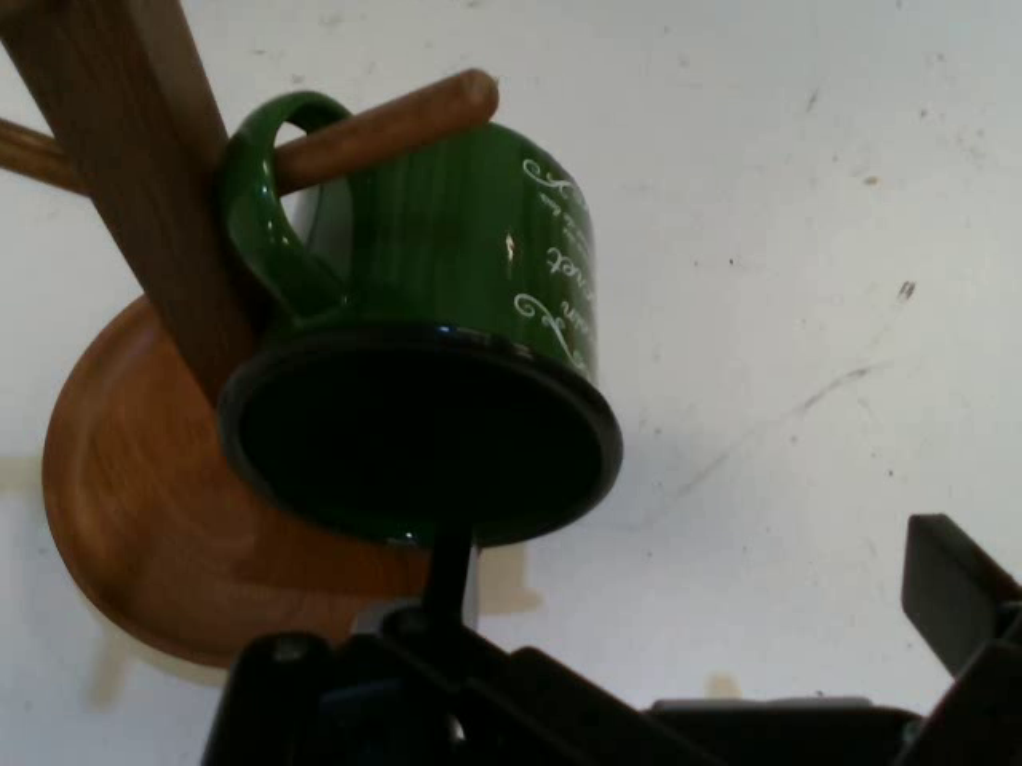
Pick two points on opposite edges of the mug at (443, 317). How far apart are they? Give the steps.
True size: about 7.1 cm
Endpoints: (271, 319), (594, 317)
Size in the image = sqrt((594 - 271)^2 + (319 - 317)^2) = 323 px
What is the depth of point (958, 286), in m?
0.350
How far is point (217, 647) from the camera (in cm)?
28.8
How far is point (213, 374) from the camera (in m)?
0.248
